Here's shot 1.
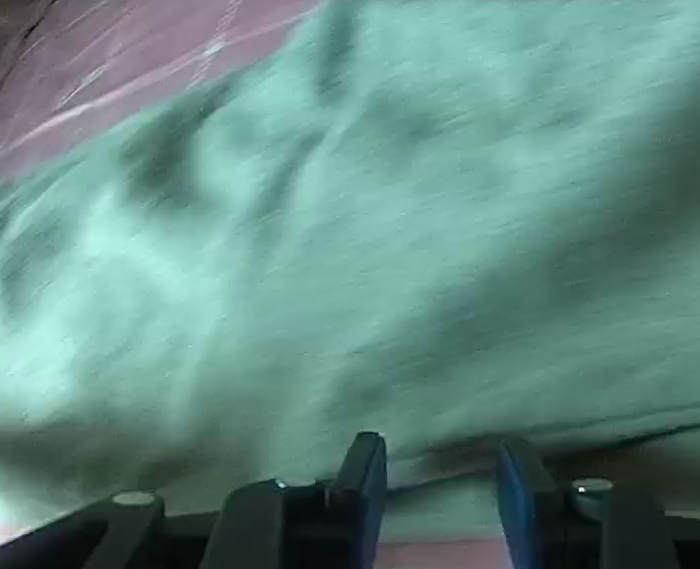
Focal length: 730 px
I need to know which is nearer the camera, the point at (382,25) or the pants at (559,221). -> Pretty sure it's the pants at (559,221).
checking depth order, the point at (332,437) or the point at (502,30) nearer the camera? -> The point at (332,437) is closer to the camera.
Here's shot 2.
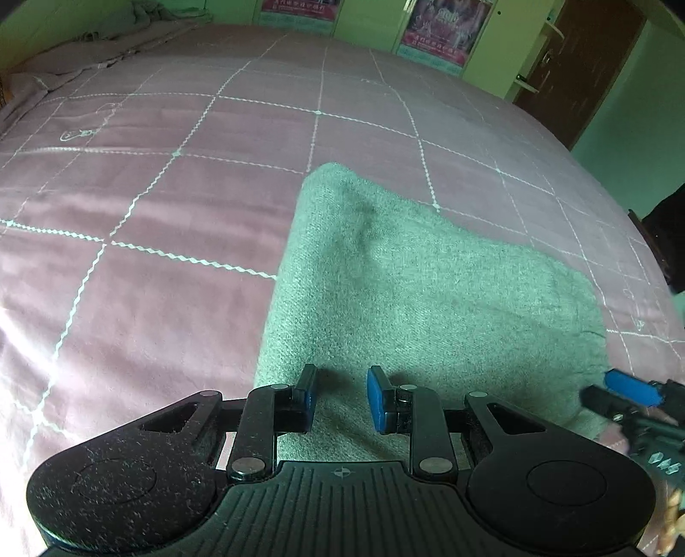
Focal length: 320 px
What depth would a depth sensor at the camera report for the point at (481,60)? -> Roughly 1.321 m from the viewpoint.
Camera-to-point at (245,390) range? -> 0.175 m, roughly.
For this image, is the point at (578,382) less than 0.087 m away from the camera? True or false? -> False.
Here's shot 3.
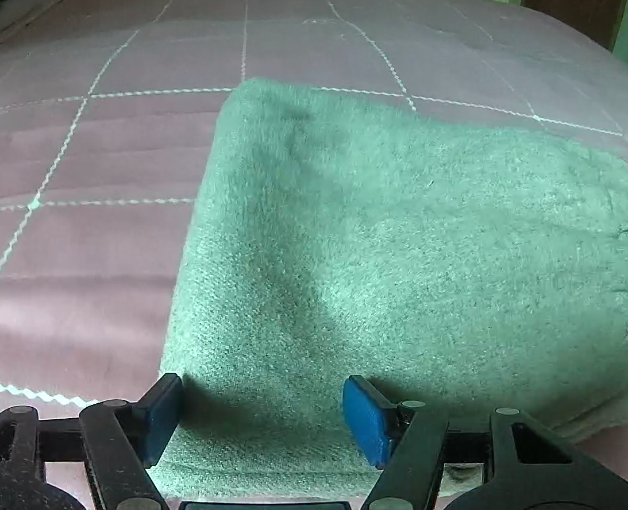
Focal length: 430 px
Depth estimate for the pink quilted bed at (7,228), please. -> I'd estimate 0.241 m.
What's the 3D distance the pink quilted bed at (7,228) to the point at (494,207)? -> About 0.314 m apart.
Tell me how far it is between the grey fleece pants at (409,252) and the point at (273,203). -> 0.072 m
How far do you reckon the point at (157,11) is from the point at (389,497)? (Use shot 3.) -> Straight line: 0.791 m.
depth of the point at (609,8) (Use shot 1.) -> About 0.268 m from the camera.
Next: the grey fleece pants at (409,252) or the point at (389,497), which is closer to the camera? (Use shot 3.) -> The point at (389,497) is nearer.
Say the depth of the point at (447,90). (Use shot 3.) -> The point at (447,90) sits about 0.426 m away.
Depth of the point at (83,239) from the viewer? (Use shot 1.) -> 0.384 m, roughly.
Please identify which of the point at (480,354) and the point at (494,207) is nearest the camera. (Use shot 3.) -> The point at (480,354) is nearer.
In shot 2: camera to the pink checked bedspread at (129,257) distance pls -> I'd say 0.203 m.
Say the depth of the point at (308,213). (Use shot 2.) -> Depth: 0.231 m.
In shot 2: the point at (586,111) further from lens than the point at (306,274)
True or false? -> True.
